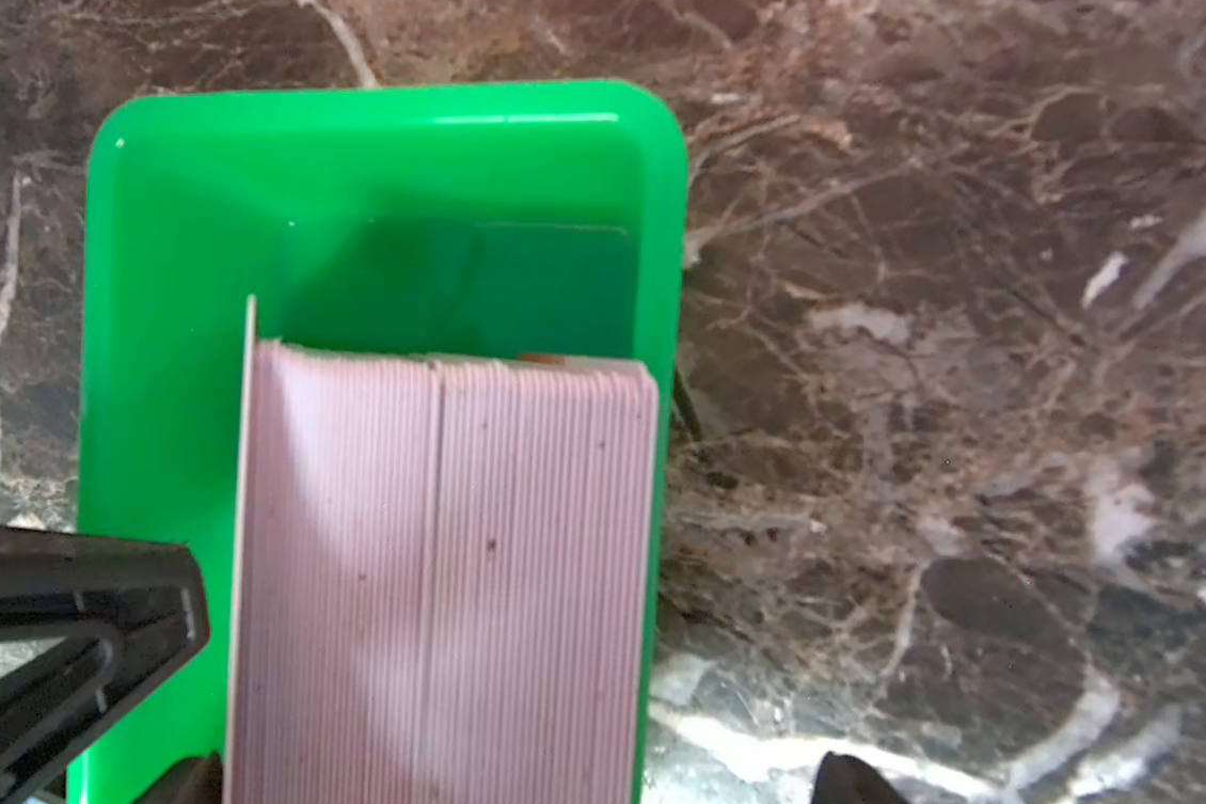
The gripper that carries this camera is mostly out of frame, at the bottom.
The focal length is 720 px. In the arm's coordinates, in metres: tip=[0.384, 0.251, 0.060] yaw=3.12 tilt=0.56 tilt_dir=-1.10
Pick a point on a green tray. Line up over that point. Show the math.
Green tray: at (460, 217)
Going straight down, the gripper lands at: (514, 791)
Error right in the image ≈ -0.022 m
Error up in the image ≈ 0.082 m
Image right, in the arm's axes = (cos(yaw), sin(yaw)) = (cos(3.12), sin(3.12)) = (-1.000, 0.022)
Image up, in the arm's axes = (-sin(yaw), cos(yaw)) = (-0.022, -1.000)
Move = error right × image right + error up × image up = -0.022 × (-1.000, 0.022) + 0.082 × (-0.022, -1.000) = (0.020, -0.082) m
New position = tip + move = (0.384, 0.251) + (0.020, -0.082) = (0.404, 0.169) m
Distance to move = √(0.020² + (-0.082)²) = 0.084 m
Lined up before the move (within 0.02 m)? 0.084 ≥ 0.02, so no
